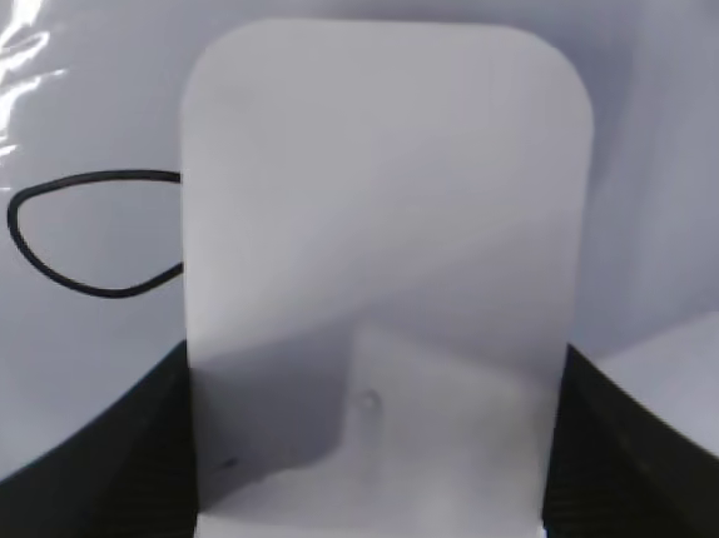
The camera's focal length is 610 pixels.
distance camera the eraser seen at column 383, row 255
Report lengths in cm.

9.5 cm

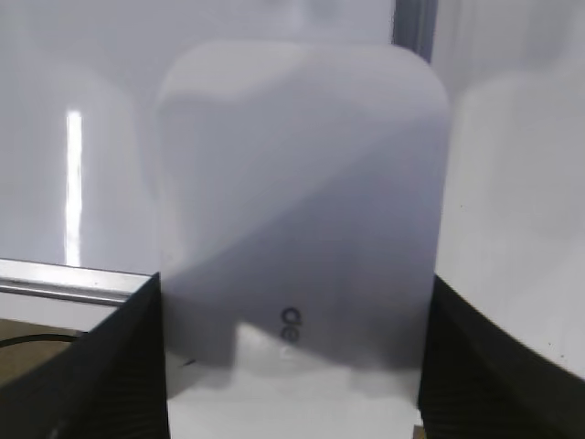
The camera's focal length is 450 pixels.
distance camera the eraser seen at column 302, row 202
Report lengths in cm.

9.4 cm

